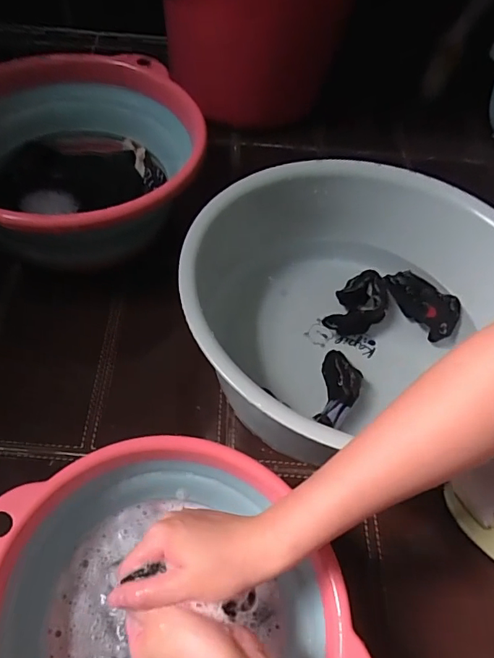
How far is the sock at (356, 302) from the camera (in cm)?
58.4
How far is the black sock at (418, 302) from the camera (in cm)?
59.3
